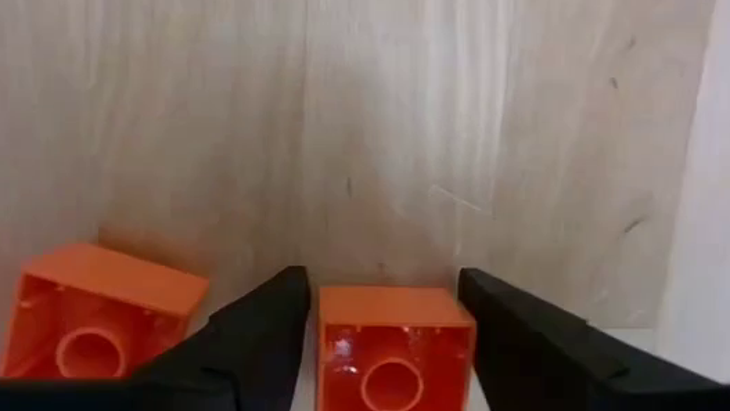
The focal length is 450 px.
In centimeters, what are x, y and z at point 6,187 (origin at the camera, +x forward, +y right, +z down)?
(9.4, -7.9, -0.4)

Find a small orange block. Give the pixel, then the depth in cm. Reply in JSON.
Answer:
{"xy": [394, 364], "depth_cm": 8.8}

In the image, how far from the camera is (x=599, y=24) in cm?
10.1

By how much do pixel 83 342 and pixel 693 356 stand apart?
0.484 feet

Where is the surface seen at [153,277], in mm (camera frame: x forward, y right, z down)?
(92, -45, 15)

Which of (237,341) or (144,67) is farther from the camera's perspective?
(144,67)

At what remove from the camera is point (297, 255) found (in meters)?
0.10

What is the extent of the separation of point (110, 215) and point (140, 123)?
22 millimetres

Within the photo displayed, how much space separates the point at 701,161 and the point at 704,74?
0.067ft

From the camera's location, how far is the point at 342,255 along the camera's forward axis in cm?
10.6

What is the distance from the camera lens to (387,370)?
89 millimetres

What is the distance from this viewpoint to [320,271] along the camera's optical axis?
0.11m

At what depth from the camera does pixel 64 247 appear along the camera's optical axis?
0.10 m

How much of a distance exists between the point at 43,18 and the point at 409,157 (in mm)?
82

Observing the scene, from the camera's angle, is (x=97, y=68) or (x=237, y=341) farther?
(x=97, y=68)

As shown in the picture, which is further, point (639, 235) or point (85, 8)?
point (639, 235)

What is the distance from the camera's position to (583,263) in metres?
0.11

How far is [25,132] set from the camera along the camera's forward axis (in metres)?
0.09
